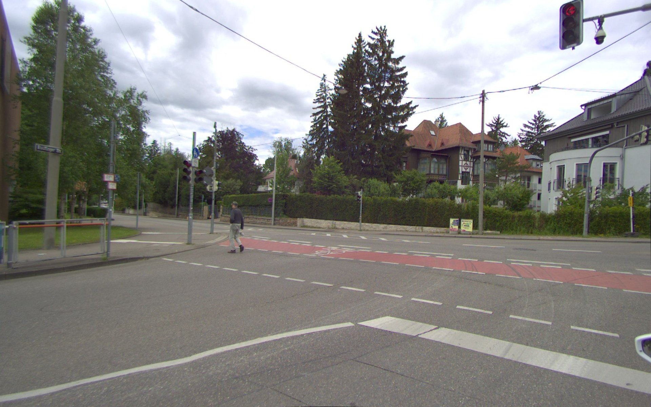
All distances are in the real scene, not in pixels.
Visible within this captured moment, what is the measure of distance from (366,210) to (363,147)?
1481 cm

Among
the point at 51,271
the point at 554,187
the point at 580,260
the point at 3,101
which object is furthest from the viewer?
the point at 554,187

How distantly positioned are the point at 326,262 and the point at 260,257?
6.80ft

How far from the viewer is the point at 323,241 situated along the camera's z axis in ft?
45.6

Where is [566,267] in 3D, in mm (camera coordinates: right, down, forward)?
(5906, 1472, 8261)

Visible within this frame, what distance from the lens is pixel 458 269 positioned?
25.7ft

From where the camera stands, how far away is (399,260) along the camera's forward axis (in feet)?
30.0

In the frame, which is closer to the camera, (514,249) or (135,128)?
(514,249)

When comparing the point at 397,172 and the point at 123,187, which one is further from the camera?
the point at 397,172

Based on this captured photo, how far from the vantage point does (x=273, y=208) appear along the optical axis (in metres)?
35.2

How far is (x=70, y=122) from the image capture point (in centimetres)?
1736

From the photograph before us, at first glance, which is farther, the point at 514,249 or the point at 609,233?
the point at 609,233

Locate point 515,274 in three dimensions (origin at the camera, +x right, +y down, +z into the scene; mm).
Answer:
(4116, 1443, 7321)

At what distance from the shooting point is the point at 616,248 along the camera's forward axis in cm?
1266

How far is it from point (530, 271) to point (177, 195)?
61.2 metres

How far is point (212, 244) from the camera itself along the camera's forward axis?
1245 centimetres

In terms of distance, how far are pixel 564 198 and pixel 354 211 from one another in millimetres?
17858

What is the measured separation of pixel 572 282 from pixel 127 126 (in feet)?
74.9

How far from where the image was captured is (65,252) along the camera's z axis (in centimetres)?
966

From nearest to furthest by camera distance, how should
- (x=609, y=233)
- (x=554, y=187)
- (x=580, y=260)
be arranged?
(x=580, y=260) < (x=609, y=233) < (x=554, y=187)

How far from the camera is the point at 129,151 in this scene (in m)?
20.2

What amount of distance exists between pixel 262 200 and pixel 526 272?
31.1m

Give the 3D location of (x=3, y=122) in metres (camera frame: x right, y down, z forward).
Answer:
(-17.39, -4.28, 17.90)
